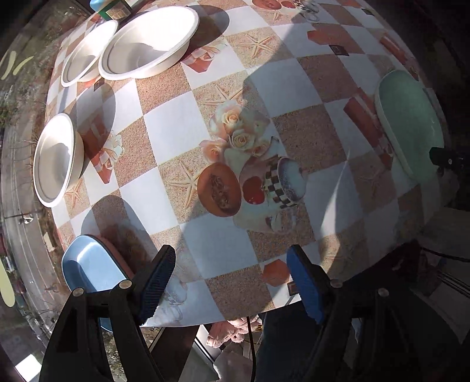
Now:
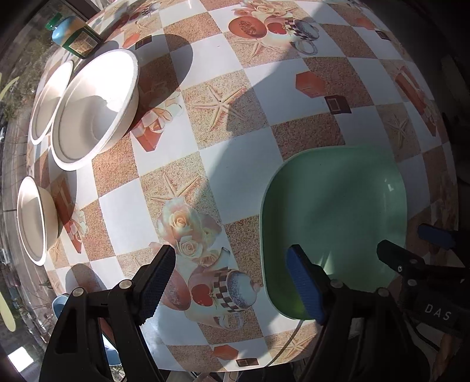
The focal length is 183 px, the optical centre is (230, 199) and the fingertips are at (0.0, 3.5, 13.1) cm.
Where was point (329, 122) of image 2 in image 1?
[335, 59]
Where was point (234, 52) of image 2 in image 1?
[260, 16]
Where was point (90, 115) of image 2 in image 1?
[135, 54]
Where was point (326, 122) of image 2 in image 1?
[333, 59]
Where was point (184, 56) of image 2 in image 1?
[222, 17]
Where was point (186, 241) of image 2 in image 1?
[239, 134]
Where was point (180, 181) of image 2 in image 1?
[231, 89]
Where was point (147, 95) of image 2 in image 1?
[194, 39]
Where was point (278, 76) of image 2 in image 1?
[295, 31]
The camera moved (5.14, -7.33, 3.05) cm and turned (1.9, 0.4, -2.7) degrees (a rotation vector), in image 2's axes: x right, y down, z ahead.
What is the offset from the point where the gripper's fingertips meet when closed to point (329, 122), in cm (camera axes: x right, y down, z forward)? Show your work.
Match in image 1: (335, 59)
Lens distortion: too large to triangulate
Estimated depth ≈ 15.3 cm
Right of the camera ≈ 10.0 cm
Down from the camera ≈ -7.9 cm
From the fingertips = (right, down, depth) - fingertips = (10.0, -7.9, 15.3) - (0.0, 3.5, 13.1) = (10.0, -11.4, 2.2) cm
If I closed now, would that point be between the fingertips? no
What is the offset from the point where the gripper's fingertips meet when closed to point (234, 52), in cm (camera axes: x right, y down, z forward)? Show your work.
Match in image 1: (260, 16)
Lens distortion: too large to triangulate
Estimated depth ≈ 16.0 cm
Right of the camera ≈ 0.4 cm
Down from the camera ≈ -17.1 cm
From the fingertips = (right, down, depth) - fingertips = (0.4, -17.1, 16.0) - (0.0, 3.5, 13.1) = (0.4, -20.6, 2.9) cm
If I closed now, would that point be between the fingertips? no
